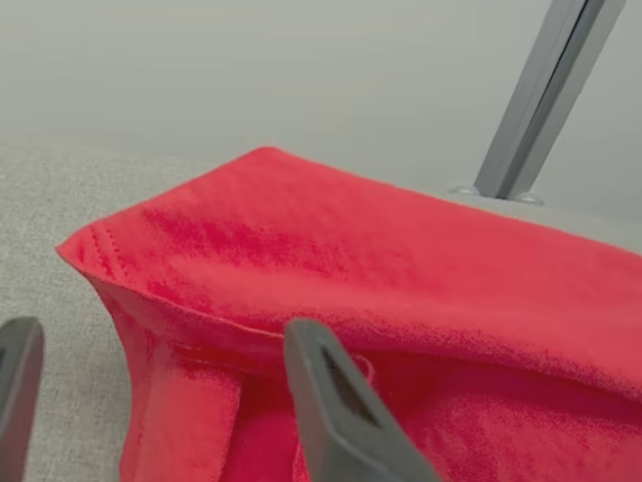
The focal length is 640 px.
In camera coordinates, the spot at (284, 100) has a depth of 656 mm.
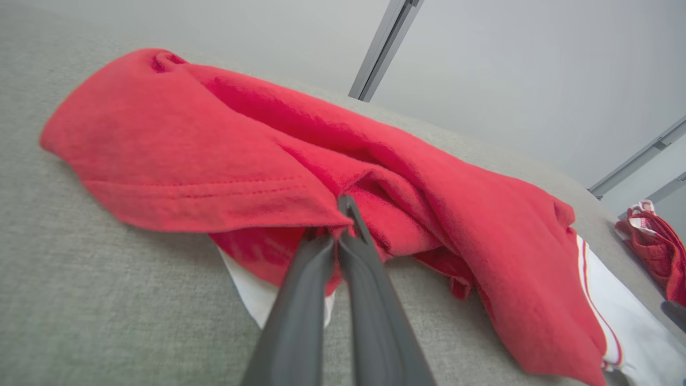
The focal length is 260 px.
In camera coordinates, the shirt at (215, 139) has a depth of 97 mm.
